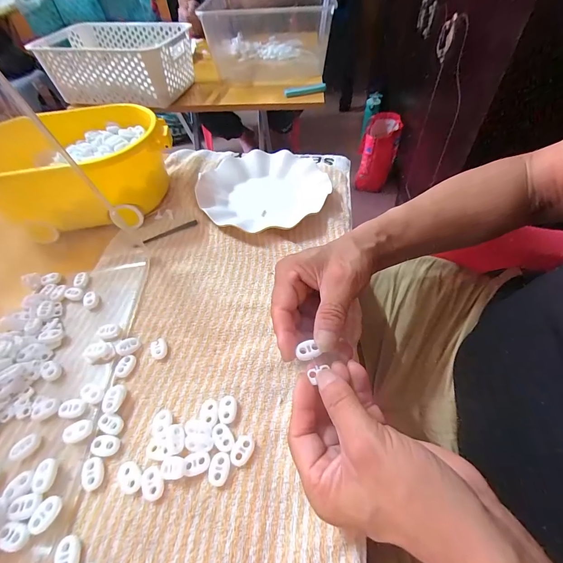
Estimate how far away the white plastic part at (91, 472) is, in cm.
23.8
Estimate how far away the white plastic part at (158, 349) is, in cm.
30.2
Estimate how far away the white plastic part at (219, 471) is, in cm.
23.5
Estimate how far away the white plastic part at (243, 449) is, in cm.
24.4
